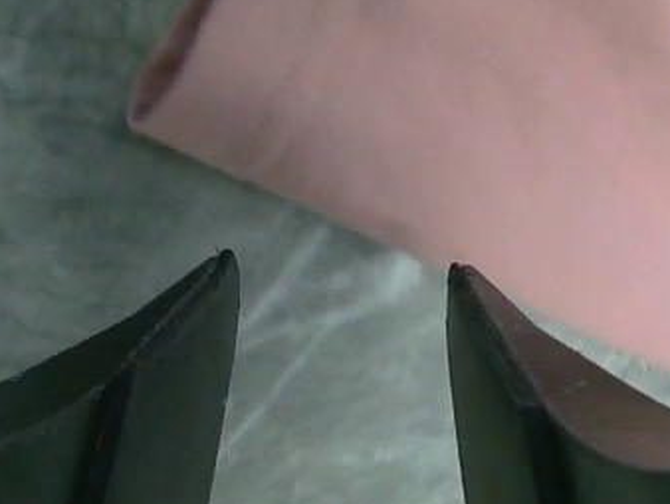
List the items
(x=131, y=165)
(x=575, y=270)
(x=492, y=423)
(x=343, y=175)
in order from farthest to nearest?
(x=575, y=270), (x=343, y=175), (x=131, y=165), (x=492, y=423)

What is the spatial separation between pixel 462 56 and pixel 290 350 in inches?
3.12

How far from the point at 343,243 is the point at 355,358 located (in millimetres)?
35

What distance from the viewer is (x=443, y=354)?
0.21m

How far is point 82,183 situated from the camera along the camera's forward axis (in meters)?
0.14

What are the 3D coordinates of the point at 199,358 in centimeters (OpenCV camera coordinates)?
(-2.0, 1.5, 11.8)

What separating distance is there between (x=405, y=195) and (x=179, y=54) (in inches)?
2.50

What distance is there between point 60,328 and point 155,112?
0.05m

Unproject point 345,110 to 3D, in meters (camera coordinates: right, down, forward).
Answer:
(0.002, -0.030, 0.162)

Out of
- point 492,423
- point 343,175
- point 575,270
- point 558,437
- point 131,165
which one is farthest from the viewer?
point 575,270

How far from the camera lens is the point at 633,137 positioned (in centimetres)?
20.0

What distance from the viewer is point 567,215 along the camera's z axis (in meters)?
0.20

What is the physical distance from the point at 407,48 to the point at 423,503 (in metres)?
0.14

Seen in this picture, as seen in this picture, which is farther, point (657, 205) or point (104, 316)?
point (657, 205)

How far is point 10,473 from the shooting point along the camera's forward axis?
0.197 feet

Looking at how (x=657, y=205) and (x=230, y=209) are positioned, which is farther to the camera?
(x=657, y=205)

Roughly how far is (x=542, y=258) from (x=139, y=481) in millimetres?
142

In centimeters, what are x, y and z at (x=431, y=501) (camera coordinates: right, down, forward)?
(3.0, 7.5, 24.2)

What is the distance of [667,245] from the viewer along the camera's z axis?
0.23 m

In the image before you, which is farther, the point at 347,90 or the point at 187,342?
the point at 347,90

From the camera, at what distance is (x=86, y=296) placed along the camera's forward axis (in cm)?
15.6

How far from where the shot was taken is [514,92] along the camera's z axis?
0.18 metres

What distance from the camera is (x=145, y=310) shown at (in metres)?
0.12
